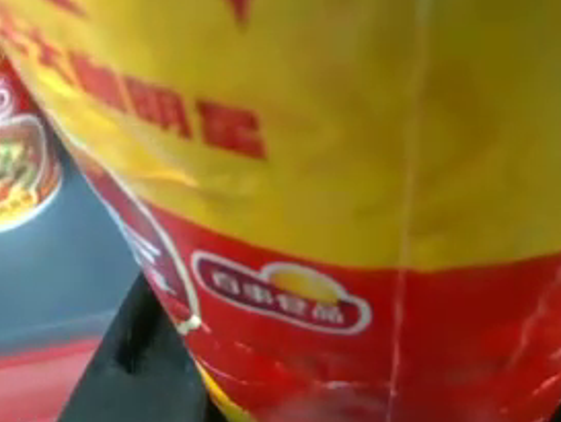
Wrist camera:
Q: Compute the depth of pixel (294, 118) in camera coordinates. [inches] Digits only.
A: 1.6
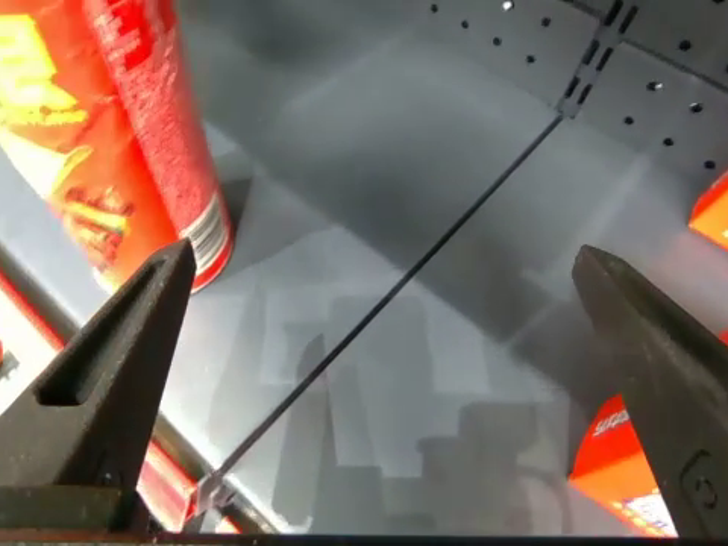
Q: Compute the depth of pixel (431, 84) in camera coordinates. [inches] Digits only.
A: 13.2
